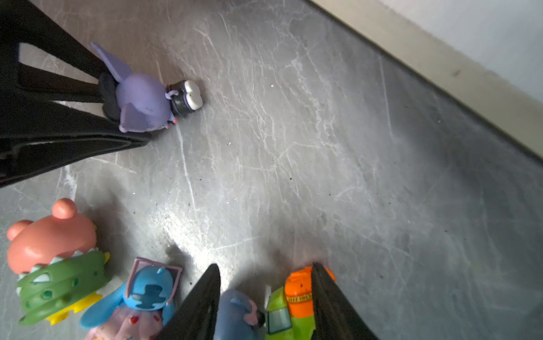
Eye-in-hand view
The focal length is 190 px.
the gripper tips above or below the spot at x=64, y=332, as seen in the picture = above
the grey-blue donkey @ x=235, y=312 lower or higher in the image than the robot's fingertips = lower
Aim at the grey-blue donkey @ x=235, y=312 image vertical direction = down
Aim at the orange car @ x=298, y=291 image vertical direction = down
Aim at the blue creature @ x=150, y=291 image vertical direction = down
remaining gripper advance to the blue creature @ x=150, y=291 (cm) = 0.8
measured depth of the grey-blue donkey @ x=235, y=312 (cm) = 10.1
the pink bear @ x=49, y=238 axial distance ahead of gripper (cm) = 2.5
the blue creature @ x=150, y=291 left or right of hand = left
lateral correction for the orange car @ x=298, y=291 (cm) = 1.9 to the right
